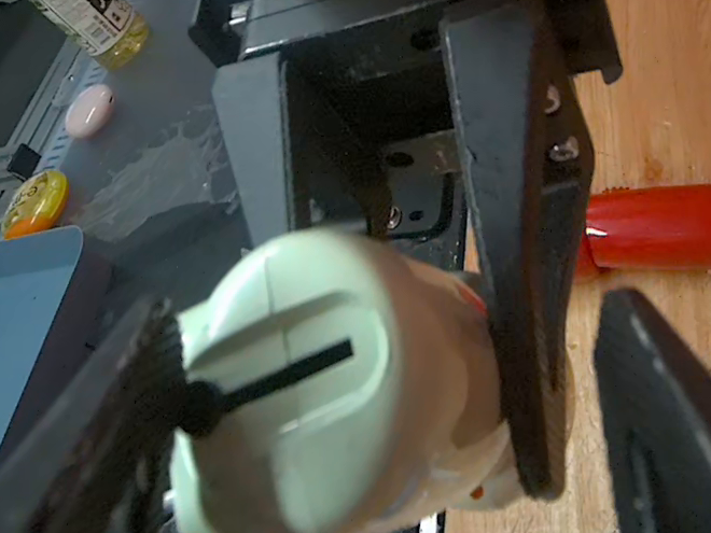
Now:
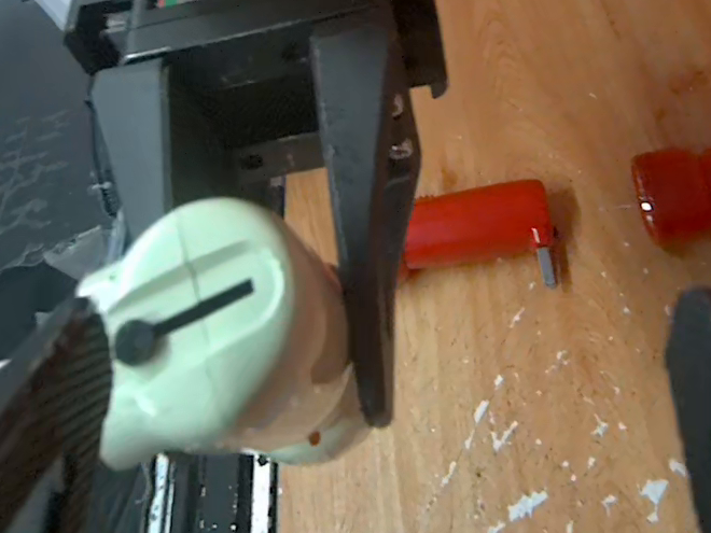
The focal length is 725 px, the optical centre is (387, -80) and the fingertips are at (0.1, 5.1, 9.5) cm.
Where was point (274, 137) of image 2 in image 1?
[421, 132]
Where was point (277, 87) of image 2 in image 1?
[413, 79]
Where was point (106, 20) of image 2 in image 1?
[230, 11]
